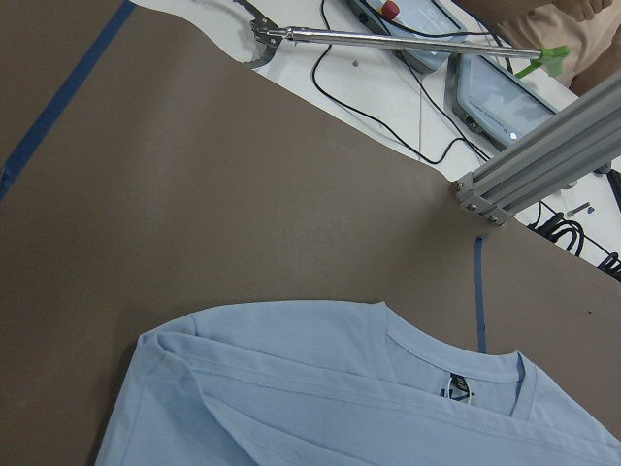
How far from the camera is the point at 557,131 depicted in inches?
15.83

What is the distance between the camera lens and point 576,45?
109.6 cm

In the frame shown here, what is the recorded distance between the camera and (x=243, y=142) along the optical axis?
381 mm

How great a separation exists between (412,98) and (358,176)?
15.09 inches

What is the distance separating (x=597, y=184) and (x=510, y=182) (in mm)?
676

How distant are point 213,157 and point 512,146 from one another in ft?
0.96

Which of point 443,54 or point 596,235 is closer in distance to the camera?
point 443,54

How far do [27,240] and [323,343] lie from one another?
0.668ft

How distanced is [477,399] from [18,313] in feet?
1.14

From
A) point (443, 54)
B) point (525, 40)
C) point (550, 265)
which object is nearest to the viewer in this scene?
point (550, 265)

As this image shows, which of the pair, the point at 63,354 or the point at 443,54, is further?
the point at 443,54

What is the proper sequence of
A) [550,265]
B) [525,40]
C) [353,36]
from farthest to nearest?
[525,40]
[353,36]
[550,265]

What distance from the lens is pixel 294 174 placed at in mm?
395

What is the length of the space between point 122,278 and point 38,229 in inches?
2.20

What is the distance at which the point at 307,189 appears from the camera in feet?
1.29

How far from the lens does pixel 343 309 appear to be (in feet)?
1.17

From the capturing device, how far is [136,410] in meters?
0.25

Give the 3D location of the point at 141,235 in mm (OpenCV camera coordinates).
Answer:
(-113, 0, 300)

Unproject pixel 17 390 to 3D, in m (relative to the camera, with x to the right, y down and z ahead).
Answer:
(-0.150, 0.079, 0.230)

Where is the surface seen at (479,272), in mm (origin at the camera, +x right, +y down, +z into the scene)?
(174, 38, 466)

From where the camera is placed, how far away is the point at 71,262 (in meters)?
0.27

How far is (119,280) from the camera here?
280mm

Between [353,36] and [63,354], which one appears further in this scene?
[353,36]
